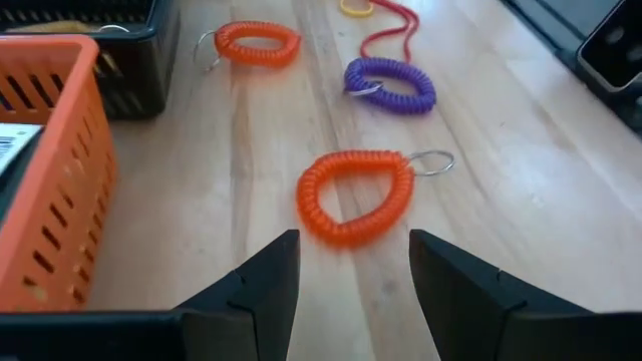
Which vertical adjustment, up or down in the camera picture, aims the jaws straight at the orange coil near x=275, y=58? up
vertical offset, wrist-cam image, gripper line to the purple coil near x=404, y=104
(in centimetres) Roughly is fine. up: 4 cm
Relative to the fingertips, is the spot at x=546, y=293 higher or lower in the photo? lower
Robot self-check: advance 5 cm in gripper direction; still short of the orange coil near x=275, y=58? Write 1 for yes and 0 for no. 1
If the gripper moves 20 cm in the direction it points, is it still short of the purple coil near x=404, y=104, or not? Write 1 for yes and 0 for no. 0
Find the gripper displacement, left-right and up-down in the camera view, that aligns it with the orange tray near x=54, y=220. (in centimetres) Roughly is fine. left: 8 cm, up: 2 cm
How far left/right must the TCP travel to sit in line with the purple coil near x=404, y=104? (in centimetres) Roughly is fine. right: 3 cm
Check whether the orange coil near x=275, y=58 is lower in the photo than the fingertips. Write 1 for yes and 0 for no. 0
